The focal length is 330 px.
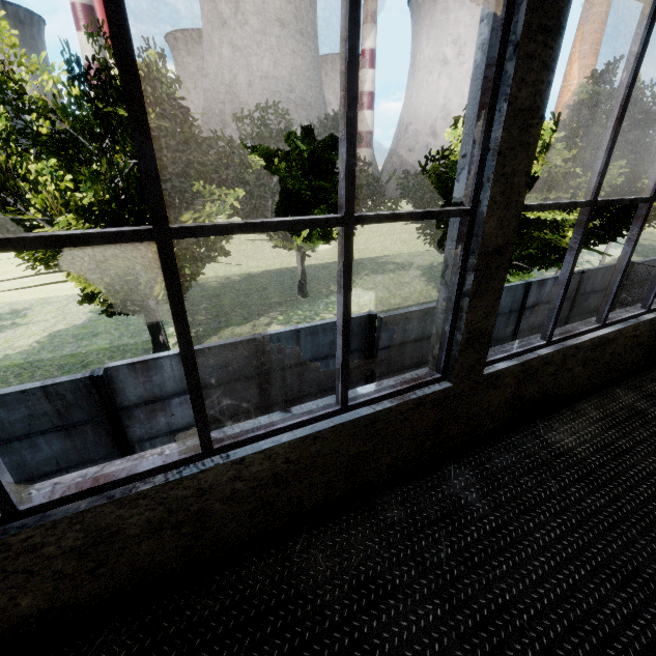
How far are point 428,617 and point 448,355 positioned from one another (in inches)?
66.8

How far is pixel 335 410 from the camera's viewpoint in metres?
2.31

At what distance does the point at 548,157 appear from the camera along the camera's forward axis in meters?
9.82

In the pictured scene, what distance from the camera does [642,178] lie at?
9827 mm

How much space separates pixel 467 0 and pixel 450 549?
103 meters

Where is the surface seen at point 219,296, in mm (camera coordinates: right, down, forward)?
(-6599, -1861, 20101)

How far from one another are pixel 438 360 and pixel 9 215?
35.5 feet

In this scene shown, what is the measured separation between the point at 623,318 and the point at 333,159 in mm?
15946

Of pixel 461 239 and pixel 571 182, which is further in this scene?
pixel 571 182

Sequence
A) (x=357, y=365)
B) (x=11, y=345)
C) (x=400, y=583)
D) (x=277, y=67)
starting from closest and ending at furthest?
1. (x=400, y=583)
2. (x=357, y=365)
3. (x=11, y=345)
4. (x=277, y=67)

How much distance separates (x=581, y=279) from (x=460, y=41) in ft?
297

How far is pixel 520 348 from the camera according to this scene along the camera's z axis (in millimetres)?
3088

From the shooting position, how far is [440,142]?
80.1 m

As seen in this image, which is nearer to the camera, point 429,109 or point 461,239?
point 461,239

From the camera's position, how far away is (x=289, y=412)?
2.37 meters

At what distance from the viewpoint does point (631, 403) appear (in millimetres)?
3908

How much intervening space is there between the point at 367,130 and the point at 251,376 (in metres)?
84.0

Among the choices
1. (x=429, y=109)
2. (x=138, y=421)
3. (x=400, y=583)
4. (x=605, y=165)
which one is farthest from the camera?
(x=429, y=109)

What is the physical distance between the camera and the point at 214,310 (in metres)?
18.2

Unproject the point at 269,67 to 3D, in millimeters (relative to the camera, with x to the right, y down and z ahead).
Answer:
(-9995, -44782, 57272)

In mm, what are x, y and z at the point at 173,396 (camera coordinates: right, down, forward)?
(-3141, 1401, 6732)

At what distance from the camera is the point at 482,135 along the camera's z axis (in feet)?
6.45

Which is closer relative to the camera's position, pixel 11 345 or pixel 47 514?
pixel 47 514
